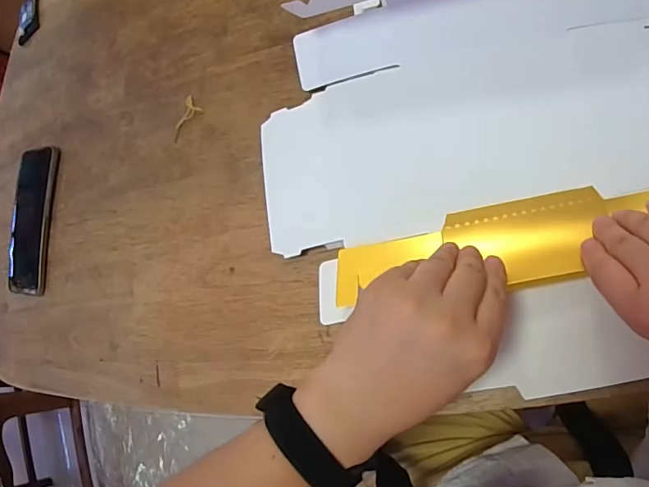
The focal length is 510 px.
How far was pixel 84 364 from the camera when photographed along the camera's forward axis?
0.462 m

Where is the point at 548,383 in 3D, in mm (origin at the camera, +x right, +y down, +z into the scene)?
(141, 92, 294)

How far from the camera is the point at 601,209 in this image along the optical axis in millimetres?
290

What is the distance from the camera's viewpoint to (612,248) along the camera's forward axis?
245 mm

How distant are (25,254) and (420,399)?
487 millimetres

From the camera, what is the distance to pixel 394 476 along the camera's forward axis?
1.392ft

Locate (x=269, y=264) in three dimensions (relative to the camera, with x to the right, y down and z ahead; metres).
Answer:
(-0.042, 0.016, 0.387)

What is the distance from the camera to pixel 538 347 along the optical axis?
29.6 cm

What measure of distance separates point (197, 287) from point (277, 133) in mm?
141

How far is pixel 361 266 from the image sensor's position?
33.5 cm

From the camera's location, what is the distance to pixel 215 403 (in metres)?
0.396

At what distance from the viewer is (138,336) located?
0.436 metres

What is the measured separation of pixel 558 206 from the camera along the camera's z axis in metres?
0.301

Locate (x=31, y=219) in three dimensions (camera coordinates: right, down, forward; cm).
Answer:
(-34.4, -2.7, 51.0)
